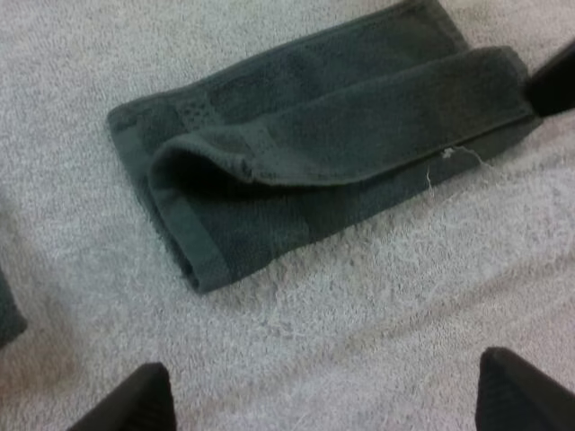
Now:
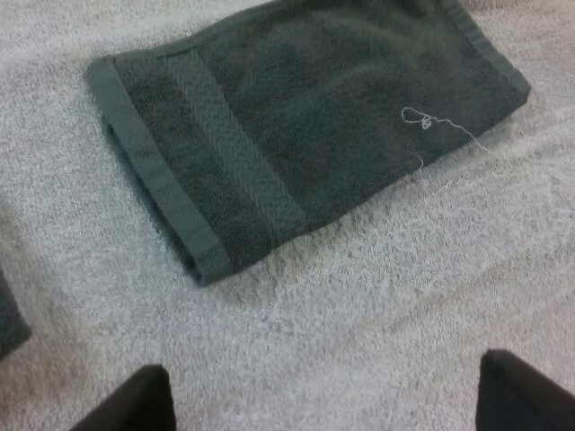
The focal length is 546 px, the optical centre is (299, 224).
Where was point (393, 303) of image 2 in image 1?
[395, 308]
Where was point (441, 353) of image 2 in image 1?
[438, 358]
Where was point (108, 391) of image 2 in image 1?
[103, 387]
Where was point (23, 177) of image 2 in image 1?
[23, 171]
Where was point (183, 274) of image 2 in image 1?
[182, 276]
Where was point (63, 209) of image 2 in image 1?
[62, 205]
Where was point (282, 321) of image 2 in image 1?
[281, 325]
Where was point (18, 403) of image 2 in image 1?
[12, 396]
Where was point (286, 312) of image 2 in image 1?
[285, 317]
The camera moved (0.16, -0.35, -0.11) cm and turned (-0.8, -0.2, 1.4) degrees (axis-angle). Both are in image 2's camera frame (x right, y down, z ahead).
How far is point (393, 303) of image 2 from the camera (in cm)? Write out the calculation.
Same point in image 1: (395, 308)
Lens distortion: small
Without the rotation = (395, 308) rotated by (0.8, 0.2, -1.4) degrees = (399, 298)
Shift in x = 399 - 393 = 6 px, too small to triangulate
Depth: about 34.2 cm
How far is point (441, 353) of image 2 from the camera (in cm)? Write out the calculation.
Same point in image 1: (438, 358)
Lens distortion: small
Without the rotation = (438, 358) rotated by (0.8, 0.2, -1.4) degrees = (443, 347)
Shift in y = 347 - 353 = -6 px, too small to triangulate
Depth: about 33.9 cm
